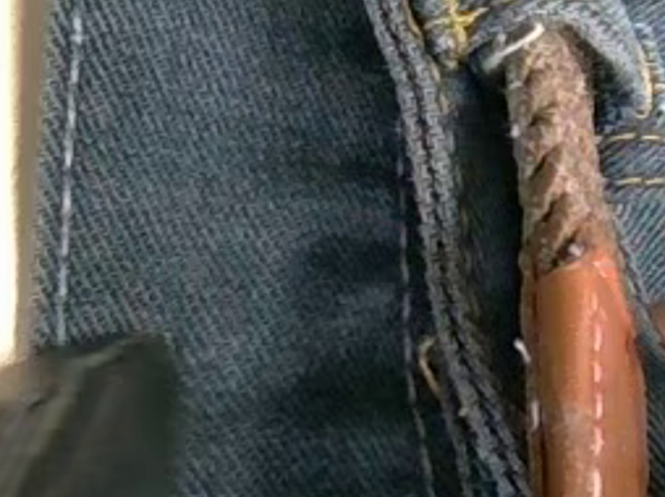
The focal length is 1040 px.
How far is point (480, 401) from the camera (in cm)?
10.6
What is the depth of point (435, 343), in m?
0.109
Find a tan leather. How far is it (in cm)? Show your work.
Pixel: (582, 357)
Edges: (536, 488), (643, 484)
Size in pixels = √((643 - 536)² + (488 - 484)²) = 107 px
True size ≈ 1.0 cm
Depth = focal length · true size / size in pixels = 1040 · 1.0 / 107 = 9.7 cm
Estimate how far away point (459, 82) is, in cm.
11.4
